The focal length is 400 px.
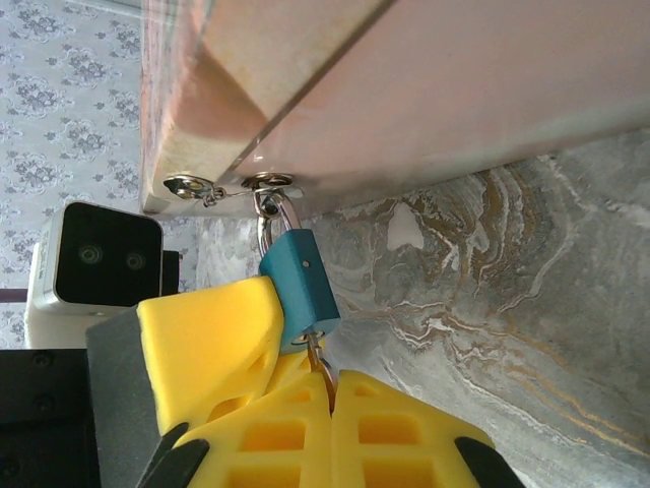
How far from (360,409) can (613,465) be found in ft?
0.187

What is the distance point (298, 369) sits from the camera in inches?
4.17

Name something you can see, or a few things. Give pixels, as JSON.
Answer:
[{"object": "key", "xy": [323, 366]}]

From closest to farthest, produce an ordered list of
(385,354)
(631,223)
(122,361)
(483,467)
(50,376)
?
(483,467), (631,223), (122,361), (50,376), (385,354)

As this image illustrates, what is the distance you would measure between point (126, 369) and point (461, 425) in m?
0.082

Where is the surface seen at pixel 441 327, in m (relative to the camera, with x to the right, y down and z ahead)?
(0.037, 0.027, 0.129)

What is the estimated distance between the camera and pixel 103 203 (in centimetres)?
62.2

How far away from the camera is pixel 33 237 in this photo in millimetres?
578

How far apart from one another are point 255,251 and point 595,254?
0.264 m

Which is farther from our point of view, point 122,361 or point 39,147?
point 39,147

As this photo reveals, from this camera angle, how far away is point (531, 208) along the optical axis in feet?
0.326

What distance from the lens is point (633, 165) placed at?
0.259 feet

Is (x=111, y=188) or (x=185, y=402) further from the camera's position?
(x=111, y=188)

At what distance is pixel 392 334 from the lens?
6.00 inches

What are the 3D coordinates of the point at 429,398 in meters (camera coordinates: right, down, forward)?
(0.035, 0.052, 0.134)

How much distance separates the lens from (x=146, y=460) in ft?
0.295

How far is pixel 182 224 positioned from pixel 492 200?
2.073 ft

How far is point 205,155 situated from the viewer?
0.084 metres
